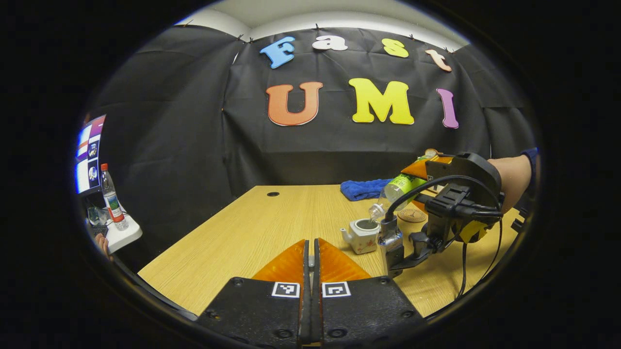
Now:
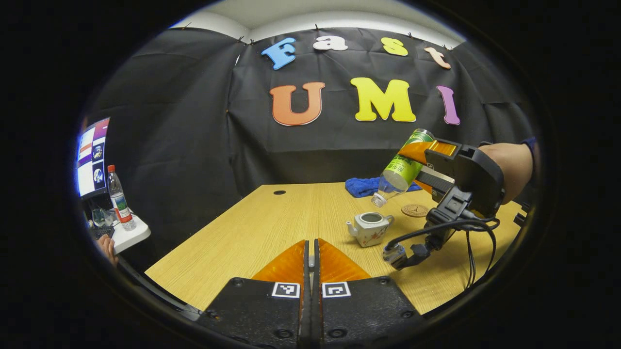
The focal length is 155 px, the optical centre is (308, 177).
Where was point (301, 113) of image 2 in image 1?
[297, 113]
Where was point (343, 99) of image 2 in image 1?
[340, 99]
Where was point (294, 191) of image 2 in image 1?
[288, 192]
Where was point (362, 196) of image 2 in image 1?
[357, 200]
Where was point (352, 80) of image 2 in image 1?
[350, 81]
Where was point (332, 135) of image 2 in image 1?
[328, 136]
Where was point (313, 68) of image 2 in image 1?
[311, 67]
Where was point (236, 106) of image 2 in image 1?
[231, 105]
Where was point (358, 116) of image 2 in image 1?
[355, 117]
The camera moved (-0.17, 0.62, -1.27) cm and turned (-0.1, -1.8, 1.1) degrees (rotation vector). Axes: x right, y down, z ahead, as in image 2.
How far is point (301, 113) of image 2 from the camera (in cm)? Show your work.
Same point in image 1: (297, 113)
Lens distortion: too large to triangulate
Depth ~ 73.2 cm
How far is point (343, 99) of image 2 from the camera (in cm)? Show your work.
Same point in image 1: (340, 99)
Lens distortion: too large to triangulate
Depth ~ 69.4 cm
